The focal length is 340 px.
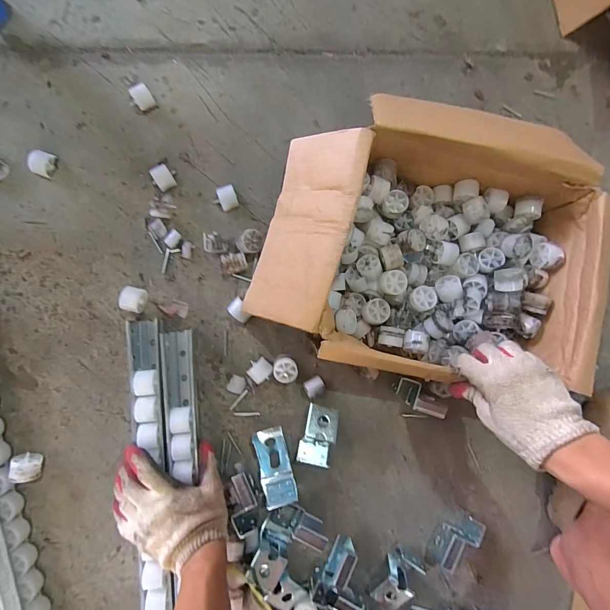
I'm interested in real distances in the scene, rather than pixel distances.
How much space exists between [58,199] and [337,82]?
1.554 ft

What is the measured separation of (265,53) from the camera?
0.549m

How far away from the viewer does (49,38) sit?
0.517 m

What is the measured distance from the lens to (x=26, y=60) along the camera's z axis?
1.668ft

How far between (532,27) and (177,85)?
637 millimetres

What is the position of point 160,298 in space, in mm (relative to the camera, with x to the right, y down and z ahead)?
(-217, -10, 504)

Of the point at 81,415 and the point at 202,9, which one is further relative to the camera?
the point at 202,9

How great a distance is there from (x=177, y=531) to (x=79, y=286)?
14.26 inches

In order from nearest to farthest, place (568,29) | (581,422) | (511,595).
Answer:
(581,422) → (511,595) → (568,29)

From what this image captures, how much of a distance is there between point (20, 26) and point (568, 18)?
0.915m

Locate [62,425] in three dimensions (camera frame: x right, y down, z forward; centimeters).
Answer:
(-34.9, 17.4, 48.5)

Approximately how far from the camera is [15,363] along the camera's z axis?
1.589ft

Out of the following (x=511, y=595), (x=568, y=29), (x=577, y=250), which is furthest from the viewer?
(x=568, y=29)

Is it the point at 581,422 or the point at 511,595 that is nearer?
the point at 581,422

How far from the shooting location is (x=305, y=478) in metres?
0.513

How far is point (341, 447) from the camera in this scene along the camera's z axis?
51.9 centimetres

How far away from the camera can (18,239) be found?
48.9cm

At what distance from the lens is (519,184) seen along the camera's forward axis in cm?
48.1

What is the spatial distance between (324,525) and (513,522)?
0.998 ft

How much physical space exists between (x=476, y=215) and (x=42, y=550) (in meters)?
0.773

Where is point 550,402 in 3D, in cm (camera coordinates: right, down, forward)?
(24.7, 9.8, 33.9)

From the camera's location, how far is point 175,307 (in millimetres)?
503
